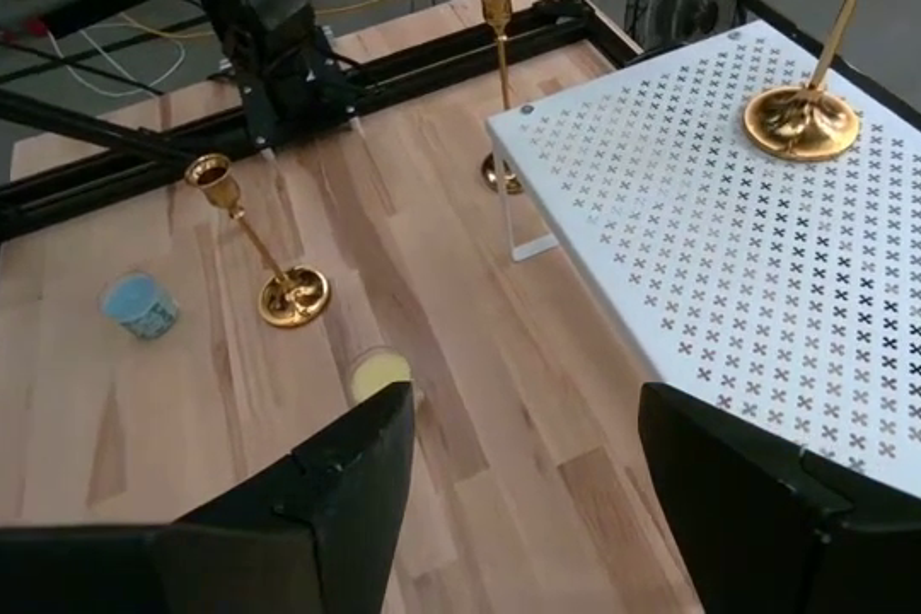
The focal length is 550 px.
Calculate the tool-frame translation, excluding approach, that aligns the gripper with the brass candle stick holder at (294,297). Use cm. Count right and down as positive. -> [-18.4, 11.2]
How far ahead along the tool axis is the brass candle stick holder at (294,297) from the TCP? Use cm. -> 38.3
